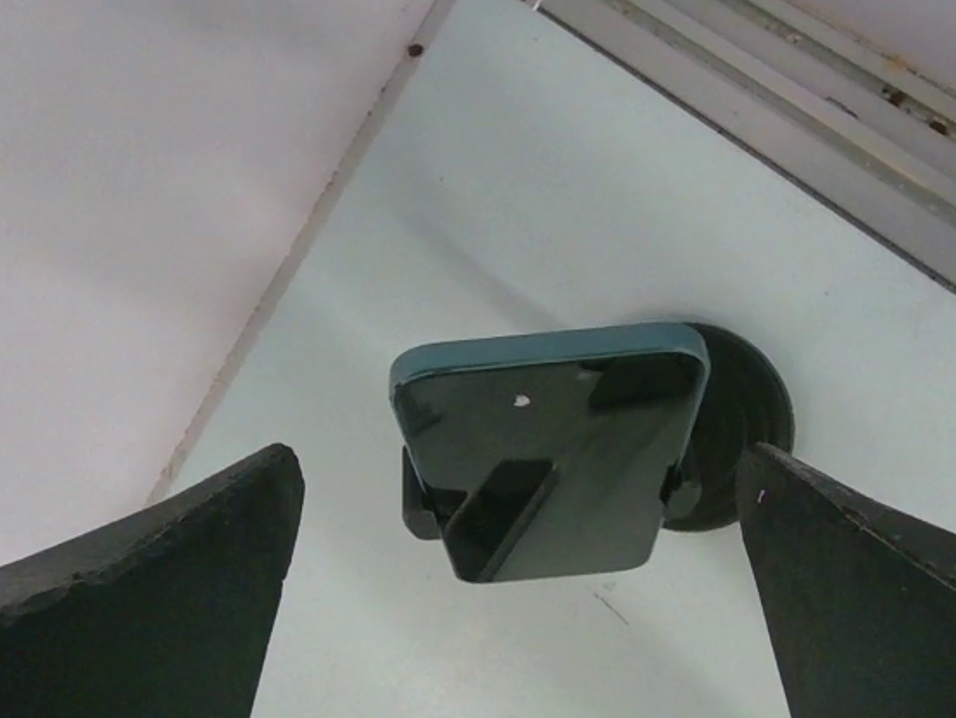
In the gripper's forward direction, the gap from the tips to the metal rail @ (903, 152) measures 25 centimetres.
The horizontal offset in the image from the tool tip to the dark phone @ (551, 447) is 1 centimetre to the right.
From the hand's current position, the black round-based phone stand @ (742, 411) is to the right.
Only counting the approach direction, the black round-based phone stand @ (742, 411) is forward of the fingertip plane by 15 centimetres.
To line the gripper up with the metal rail @ (903, 152), it needs to move 20 centimetres to the right.
